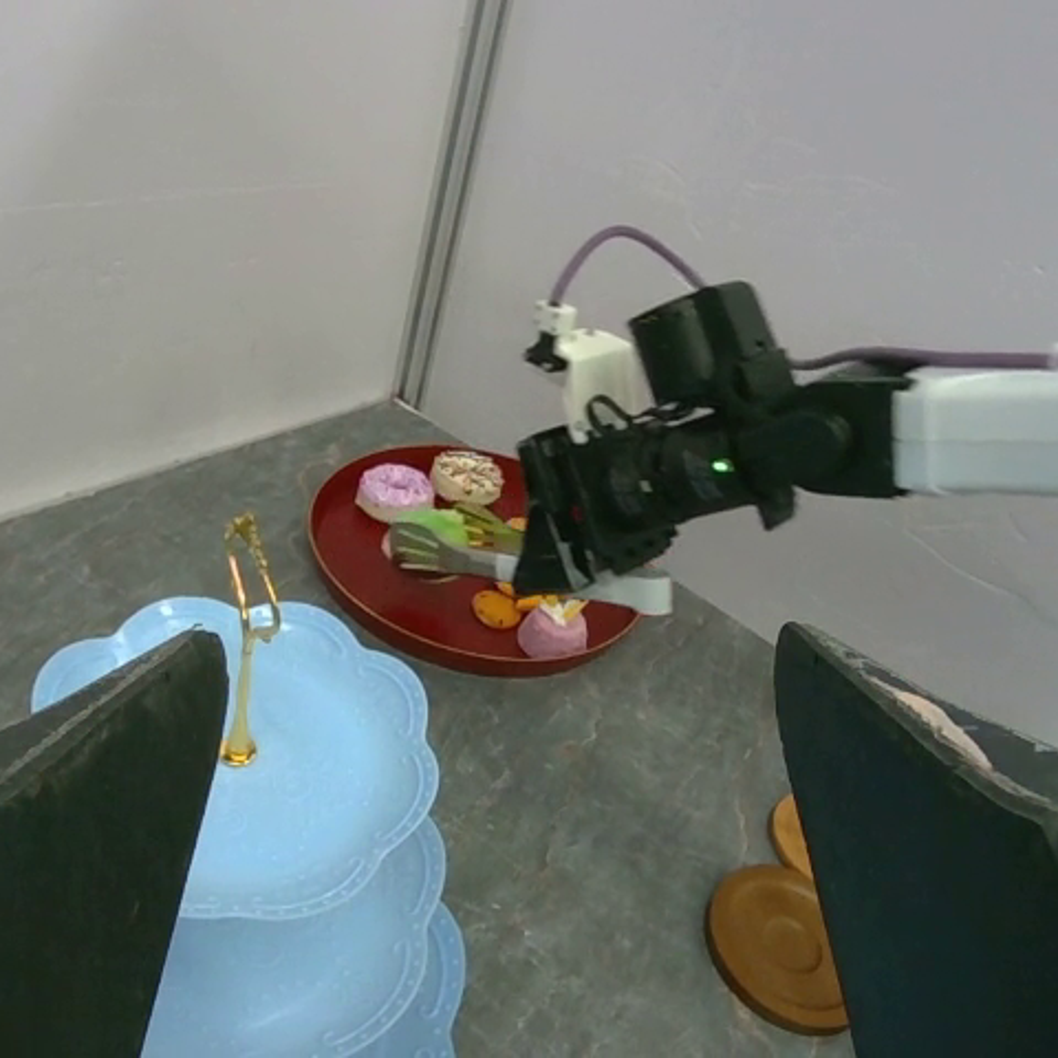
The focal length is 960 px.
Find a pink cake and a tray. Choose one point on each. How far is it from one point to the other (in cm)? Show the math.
Pink cake: at (393, 486), depth ≈ 85.7 cm
Tray: at (413, 611), depth ≈ 76.7 cm
Offset across the image ≈ 10.9 cm
Depth offset = 85.7 - 76.7 = 9.0 cm
Distance = sqrt(offset across the image^2 + depth offset^2) = sqrt(10.9^2 + 9.0^2) = 14.1 cm
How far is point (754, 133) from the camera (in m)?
0.76
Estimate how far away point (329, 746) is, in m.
0.39
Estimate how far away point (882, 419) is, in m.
0.45
